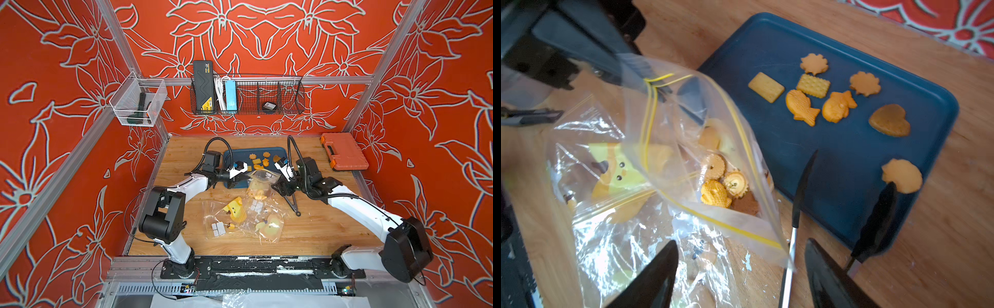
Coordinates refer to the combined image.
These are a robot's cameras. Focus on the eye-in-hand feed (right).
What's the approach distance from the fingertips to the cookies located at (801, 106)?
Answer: 20.7 centimetres.
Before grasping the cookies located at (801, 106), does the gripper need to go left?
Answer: No.
